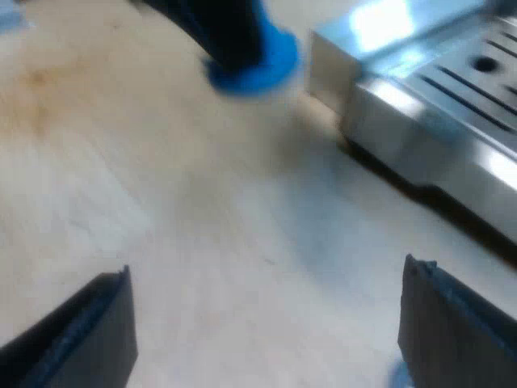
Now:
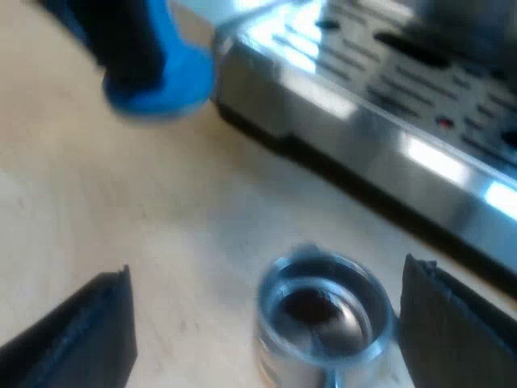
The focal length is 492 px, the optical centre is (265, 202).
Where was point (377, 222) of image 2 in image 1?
out of view
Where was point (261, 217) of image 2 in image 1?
[393, 275]
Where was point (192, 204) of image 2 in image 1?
[321, 252]
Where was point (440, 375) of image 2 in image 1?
on the gripper
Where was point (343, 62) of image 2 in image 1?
[500, 112]
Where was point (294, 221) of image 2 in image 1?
hidden
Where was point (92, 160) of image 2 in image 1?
[222, 194]
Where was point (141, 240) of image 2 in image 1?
[270, 289]
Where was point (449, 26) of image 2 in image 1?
out of view
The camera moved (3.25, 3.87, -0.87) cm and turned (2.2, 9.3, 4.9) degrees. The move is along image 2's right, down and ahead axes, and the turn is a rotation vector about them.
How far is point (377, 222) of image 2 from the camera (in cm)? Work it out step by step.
In image 1: out of view, so can't triangulate
Depth by eye ≈ 29.8 cm
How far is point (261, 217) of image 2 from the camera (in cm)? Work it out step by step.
In image 1: (393, 275)
Lens distortion: small
With the camera's turn undone = (393, 275) rotated by (-2.2, -9.3, -4.9) degrees = (317, 284)
Shift in y = 284 - 217 = 67 px
Pixels from centre = 284 - 202 = 82 px
Depth = (focal length · move down - pixels from centre · move ahead) / shift = (492 · 3.87 - 82 · (-0.87)) / 67 = (1904.04 - (-71.34)) / 67 = 1975.38 / 67 = 29.5 cm
